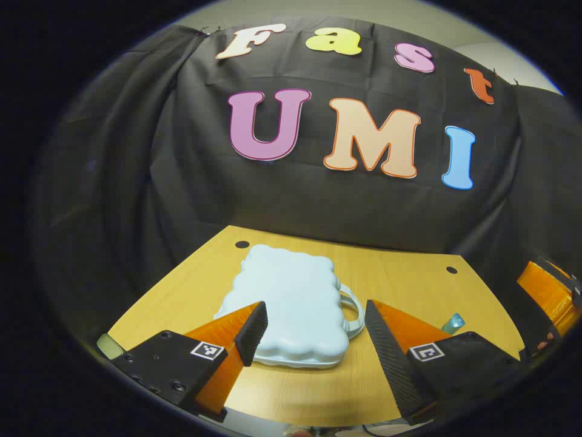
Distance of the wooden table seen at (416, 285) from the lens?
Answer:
479 mm
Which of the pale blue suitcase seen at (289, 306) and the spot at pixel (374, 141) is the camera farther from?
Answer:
the spot at pixel (374, 141)
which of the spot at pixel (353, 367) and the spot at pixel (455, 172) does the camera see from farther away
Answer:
the spot at pixel (455, 172)
